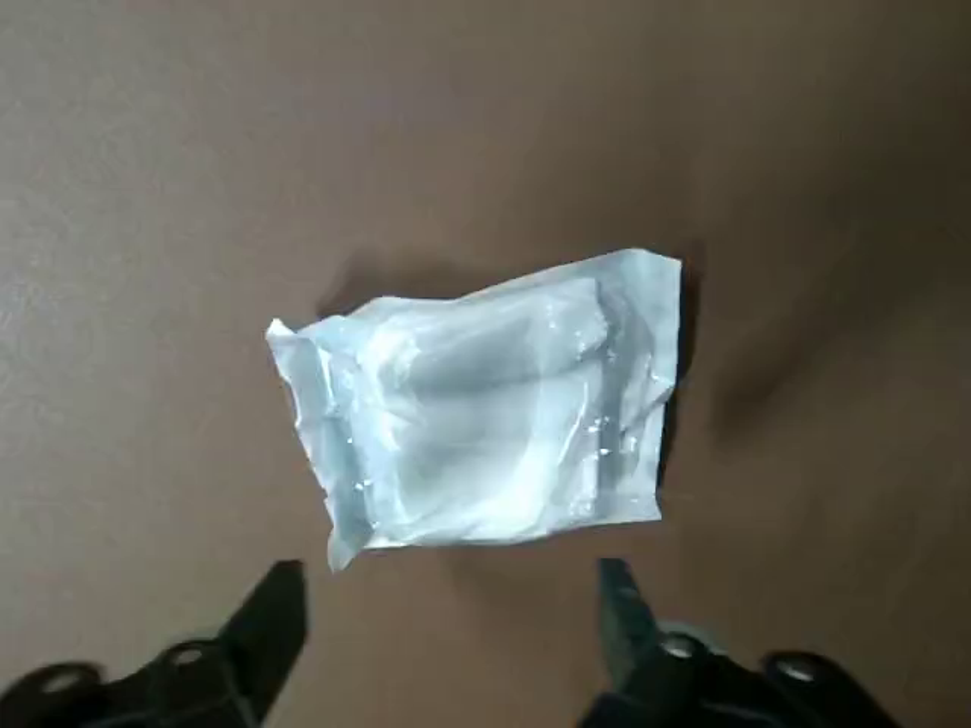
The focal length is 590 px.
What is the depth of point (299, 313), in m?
0.156
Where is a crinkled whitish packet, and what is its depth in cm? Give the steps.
Pixel: (481, 407)
Edges: (305, 451), (676, 377)
Size in the image = sqrt((676 - 305)^2 + (451 - 377)^2) = 378 px
Real size: about 11.1 cm
Distance = focal length * real size / size in the image = 590 * 11.1 / 378 = 17.3 cm
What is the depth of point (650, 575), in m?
0.225
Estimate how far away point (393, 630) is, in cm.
22.6
